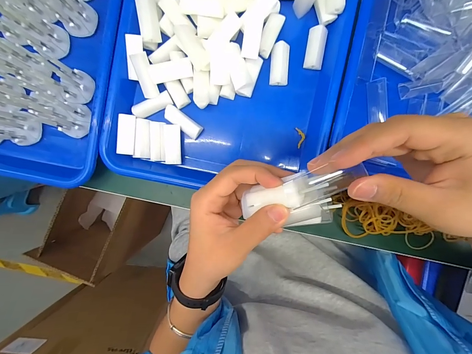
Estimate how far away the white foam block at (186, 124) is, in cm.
27.8
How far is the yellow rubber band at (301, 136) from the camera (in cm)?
28.6
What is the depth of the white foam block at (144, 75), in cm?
26.3
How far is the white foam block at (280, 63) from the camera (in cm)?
27.8
